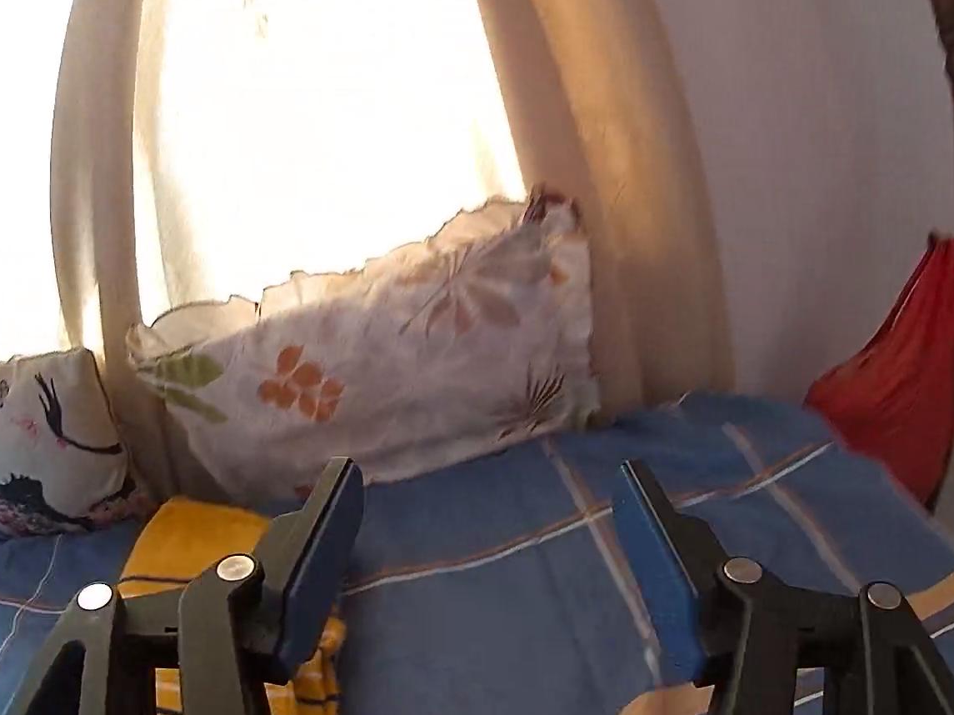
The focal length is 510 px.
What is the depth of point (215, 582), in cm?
6.7
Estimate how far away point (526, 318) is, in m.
0.50
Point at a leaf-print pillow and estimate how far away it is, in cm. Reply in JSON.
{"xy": [437, 354], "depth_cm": 49.2}
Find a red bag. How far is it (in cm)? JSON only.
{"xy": [891, 403], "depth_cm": 47.4}
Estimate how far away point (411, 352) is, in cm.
48.6
